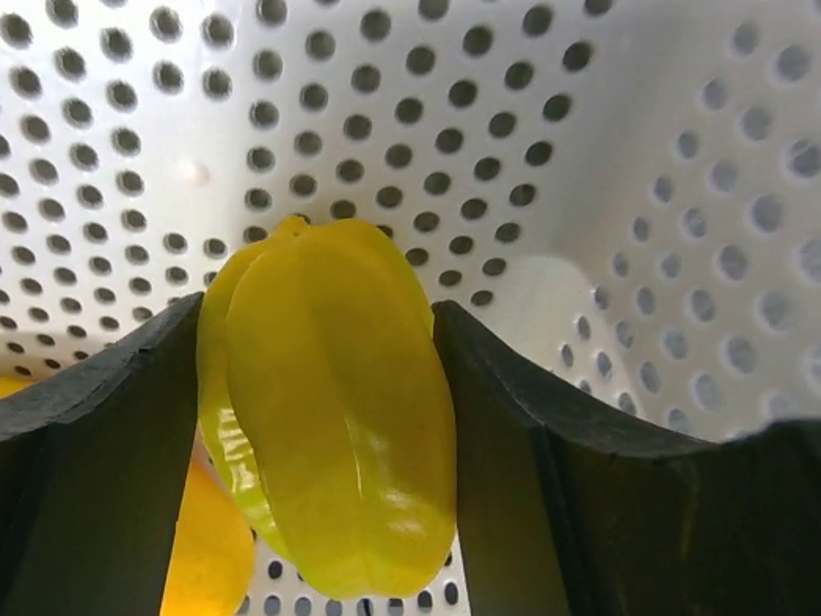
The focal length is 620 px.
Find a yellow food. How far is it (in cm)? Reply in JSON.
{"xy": [327, 417], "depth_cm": 11.3}
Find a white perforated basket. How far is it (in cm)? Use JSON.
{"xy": [554, 71], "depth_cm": 13.0}
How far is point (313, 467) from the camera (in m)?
0.114
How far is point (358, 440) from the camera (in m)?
0.112
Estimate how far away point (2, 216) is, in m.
0.161
